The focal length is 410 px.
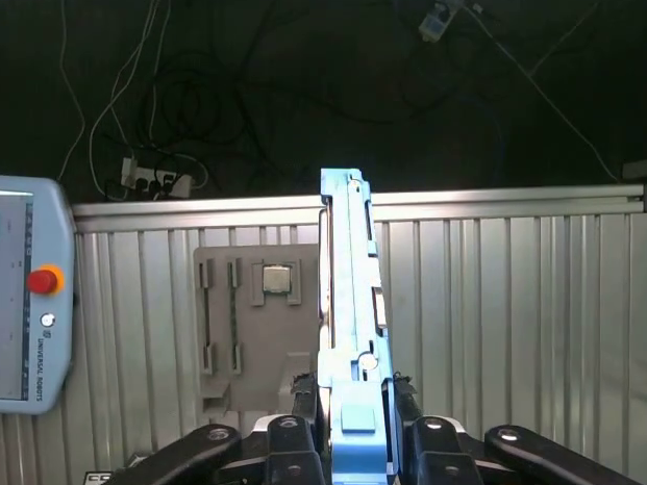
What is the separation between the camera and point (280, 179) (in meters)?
1.363

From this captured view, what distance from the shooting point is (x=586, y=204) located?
21.02 inches

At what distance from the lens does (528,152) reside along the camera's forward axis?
4.456ft

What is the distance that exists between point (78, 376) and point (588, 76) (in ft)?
5.287

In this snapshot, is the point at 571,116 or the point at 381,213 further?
the point at 571,116

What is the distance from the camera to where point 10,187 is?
1.629ft

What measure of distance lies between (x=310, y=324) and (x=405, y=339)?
0.418 feet

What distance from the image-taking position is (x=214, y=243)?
537mm

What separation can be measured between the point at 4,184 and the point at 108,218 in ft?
0.394

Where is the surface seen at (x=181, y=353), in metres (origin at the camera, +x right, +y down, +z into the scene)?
(-0.188, 0.147, 0.544)

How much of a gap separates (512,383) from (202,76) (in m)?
1.266

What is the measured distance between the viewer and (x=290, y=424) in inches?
4.24

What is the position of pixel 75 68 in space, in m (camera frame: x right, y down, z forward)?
(-0.829, -0.584, 1.373)

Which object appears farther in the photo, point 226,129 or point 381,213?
point 226,129

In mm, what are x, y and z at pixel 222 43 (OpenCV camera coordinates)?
(-328, -647, 1337)

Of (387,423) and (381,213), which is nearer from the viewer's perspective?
(387,423)

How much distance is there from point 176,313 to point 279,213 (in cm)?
19.0

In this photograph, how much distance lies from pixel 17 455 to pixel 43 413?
98 mm

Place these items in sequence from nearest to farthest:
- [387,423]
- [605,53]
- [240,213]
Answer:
[387,423] < [240,213] < [605,53]

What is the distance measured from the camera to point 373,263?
0.174 meters

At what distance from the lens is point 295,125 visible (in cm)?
135.1

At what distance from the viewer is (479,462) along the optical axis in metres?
0.103

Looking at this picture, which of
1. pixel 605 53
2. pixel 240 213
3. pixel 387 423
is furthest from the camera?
pixel 605 53
